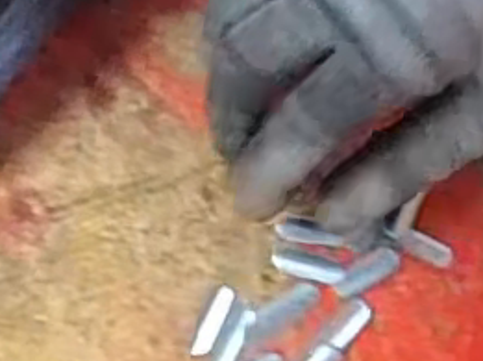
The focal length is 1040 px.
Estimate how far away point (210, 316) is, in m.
0.33
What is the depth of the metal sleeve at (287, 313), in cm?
32.9
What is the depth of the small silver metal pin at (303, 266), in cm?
33.4
